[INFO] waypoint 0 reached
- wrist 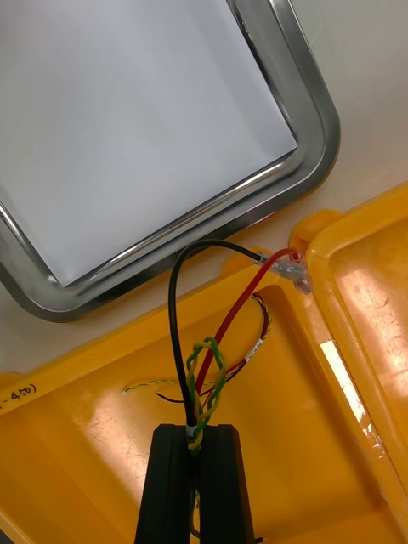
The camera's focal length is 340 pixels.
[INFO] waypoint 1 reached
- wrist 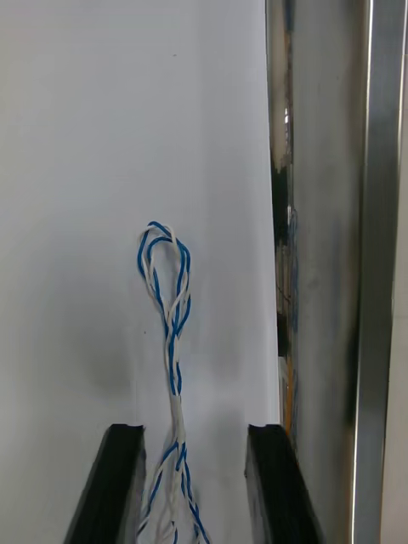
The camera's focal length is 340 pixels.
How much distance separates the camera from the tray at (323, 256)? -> Approximately 10.3 cm.
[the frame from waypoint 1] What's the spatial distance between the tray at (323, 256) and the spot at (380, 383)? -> Roughly 4.1 cm.
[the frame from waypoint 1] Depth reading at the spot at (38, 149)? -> Its depth is about 10.1 cm.
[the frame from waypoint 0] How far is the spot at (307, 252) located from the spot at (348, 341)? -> About 6.9 cm, straight-line.
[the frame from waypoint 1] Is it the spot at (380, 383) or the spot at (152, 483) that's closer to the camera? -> The spot at (380, 383).
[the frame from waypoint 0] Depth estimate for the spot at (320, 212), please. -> The depth is 25.4 cm.
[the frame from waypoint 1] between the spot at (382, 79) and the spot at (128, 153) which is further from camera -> That would be the spot at (128, 153).
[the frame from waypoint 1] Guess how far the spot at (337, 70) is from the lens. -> Roughly 8.7 cm.
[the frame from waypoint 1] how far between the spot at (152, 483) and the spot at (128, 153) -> The distance is about 12.1 cm.
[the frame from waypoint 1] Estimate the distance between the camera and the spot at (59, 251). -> The camera is 10.7 cm from the spot at (59, 251).
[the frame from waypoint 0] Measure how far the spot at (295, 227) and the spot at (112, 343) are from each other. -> They're about 16.0 cm apart.
